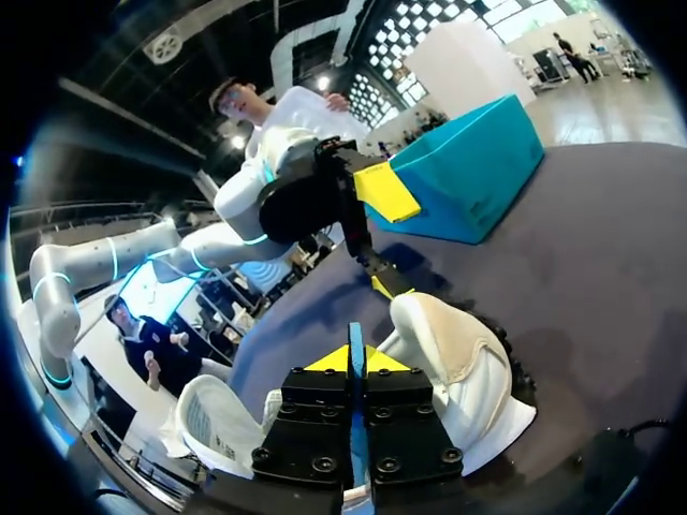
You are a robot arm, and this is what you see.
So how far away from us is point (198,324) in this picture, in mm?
approximately 2834 millimeters
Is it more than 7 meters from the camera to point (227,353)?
no
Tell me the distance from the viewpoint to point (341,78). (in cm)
approximately 551.3 centimeters
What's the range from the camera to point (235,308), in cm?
approximately 367.0 centimeters
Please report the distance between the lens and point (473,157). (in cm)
approximately 25.0 centimeters
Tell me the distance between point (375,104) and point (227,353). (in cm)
approximately 759.4 centimeters
